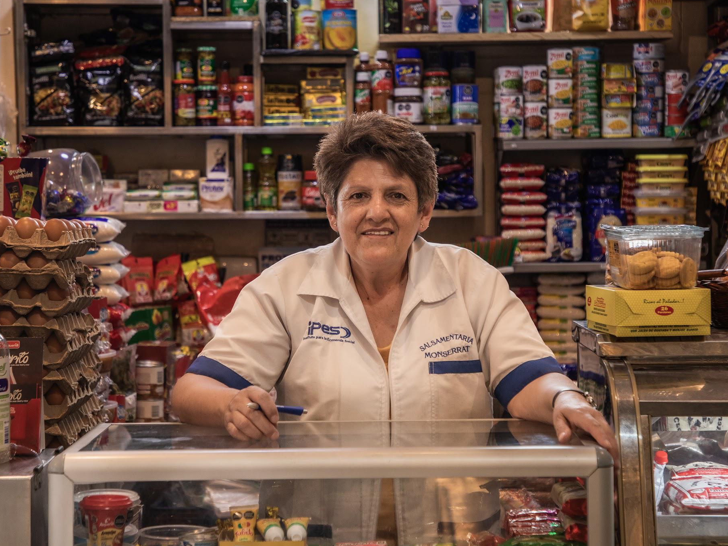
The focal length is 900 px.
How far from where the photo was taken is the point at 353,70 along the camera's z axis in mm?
4545

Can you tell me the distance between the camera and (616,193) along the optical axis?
457 cm

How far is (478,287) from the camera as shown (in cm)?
215

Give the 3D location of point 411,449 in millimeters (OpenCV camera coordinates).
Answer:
(71, 265, 1362)

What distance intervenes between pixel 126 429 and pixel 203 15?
3.35 m

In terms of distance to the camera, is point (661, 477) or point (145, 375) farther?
point (145, 375)

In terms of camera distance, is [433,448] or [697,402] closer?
[433,448]

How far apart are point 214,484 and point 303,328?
777 mm

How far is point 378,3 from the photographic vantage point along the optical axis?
471 cm

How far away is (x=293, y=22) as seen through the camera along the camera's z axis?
4569 millimetres

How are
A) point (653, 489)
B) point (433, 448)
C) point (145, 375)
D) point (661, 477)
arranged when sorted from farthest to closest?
point (145, 375) > point (661, 477) > point (653, 489) > point (433, 448)

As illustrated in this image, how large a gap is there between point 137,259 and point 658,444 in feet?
10.1

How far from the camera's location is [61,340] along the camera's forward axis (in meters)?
1.83

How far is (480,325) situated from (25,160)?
54.2 inches

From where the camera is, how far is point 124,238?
489cm

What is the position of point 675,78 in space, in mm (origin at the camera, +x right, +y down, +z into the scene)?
(1536, -956, 4412)

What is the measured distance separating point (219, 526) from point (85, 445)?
0.81 feet

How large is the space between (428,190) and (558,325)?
254cm

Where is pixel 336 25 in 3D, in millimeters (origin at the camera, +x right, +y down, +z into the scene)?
(-136, -1228, 4476)

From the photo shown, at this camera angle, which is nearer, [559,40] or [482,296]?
[482,296]

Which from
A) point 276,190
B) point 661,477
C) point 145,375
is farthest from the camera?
point 276,190

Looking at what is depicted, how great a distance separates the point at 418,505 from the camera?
1.39 meters

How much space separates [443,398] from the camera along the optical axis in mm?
2038
